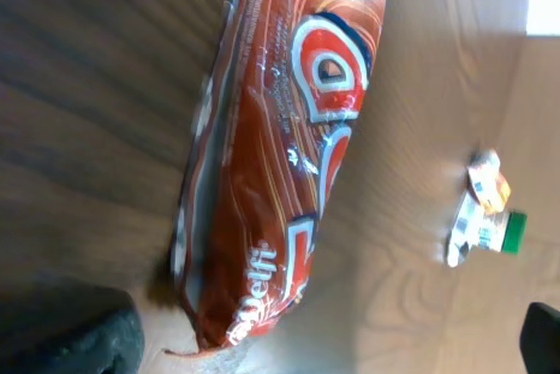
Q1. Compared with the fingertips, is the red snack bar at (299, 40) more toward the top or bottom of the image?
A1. Top.

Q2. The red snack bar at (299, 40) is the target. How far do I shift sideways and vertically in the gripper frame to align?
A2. Left by 1 cm, up by 7 cm.

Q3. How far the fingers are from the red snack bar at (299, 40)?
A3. Approximately 8 cm.

